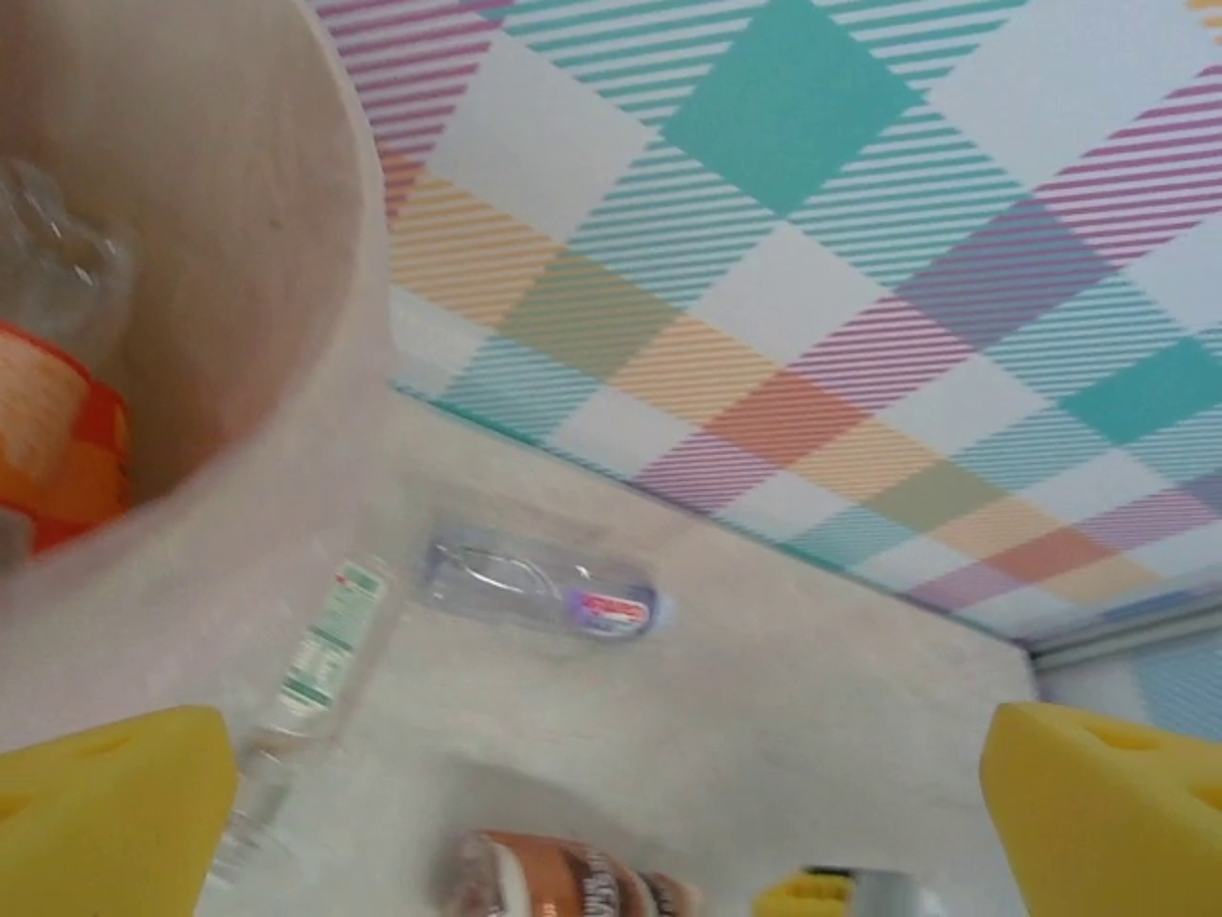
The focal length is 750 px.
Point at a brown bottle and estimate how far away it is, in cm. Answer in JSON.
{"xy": [564, 885], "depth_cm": 37.1}
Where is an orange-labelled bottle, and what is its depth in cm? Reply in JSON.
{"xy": [58, 440], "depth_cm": 20.1}
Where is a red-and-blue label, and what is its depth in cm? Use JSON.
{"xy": [615, 612], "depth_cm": 48.2}
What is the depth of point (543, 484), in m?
0.559
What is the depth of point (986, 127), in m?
0.355
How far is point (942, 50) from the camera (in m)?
0.327
